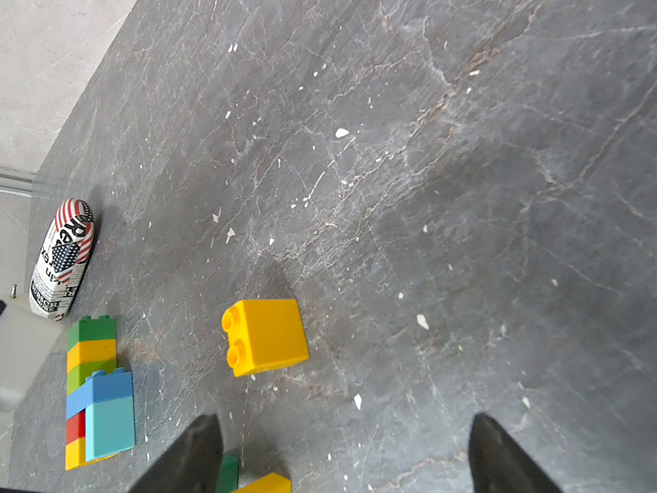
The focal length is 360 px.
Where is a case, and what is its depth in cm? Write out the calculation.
Location: (63, 259)
Opposite edges: (40, 250), (85, 266)
Apparent size = sqrt((85 - 40)**2 + (266 - 250)**2) = 48 px
Real size ~ 5.2 cm
Distance = focal length * real size / apparent size = 360 * 5.2 / 48 = 39.0 cm
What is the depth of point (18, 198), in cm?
71.4
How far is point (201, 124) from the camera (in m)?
0.310
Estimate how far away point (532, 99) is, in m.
0.145
